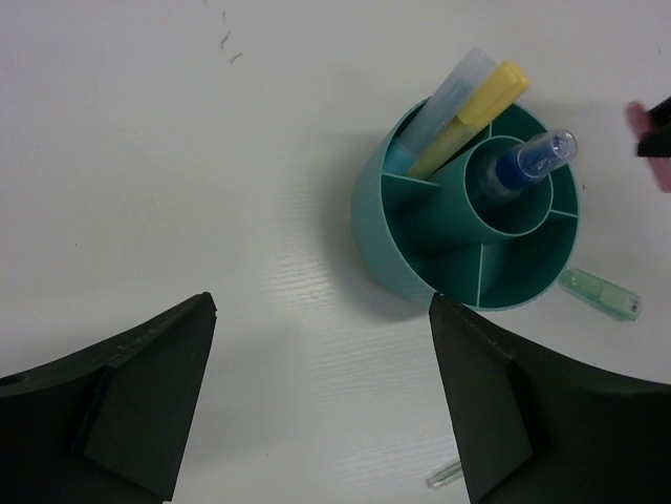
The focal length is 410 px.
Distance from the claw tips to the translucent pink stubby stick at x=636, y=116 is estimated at 31.3cm.
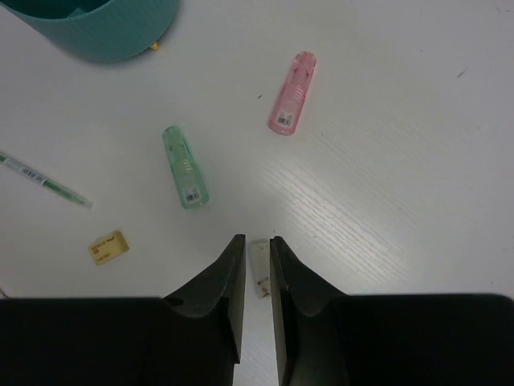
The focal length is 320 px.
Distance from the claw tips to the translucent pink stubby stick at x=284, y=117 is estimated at 19.0cm.
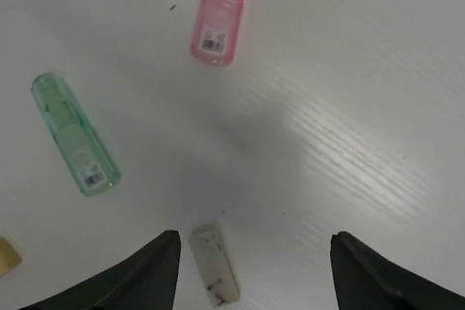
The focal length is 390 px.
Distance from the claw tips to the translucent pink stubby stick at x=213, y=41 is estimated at 14.2cm.
